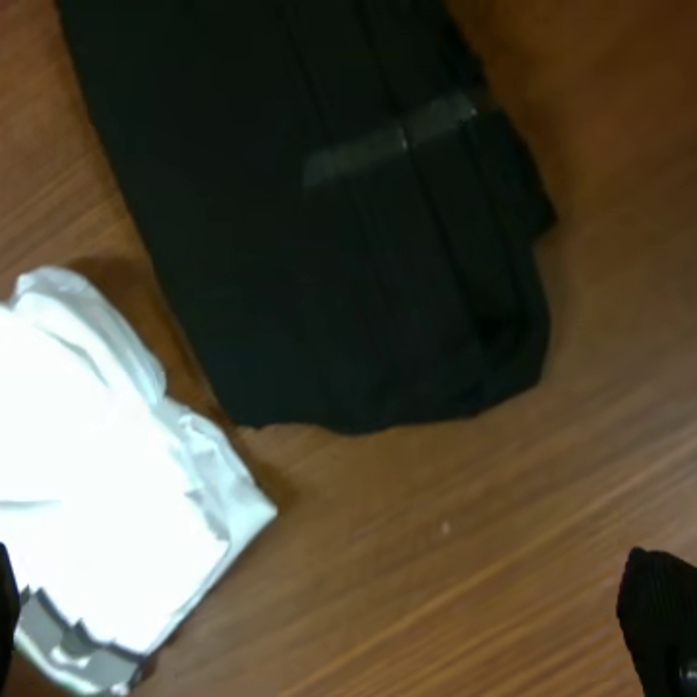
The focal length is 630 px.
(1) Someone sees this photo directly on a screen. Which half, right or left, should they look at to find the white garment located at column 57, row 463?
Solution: left
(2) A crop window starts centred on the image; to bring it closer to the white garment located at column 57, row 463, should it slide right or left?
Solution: left
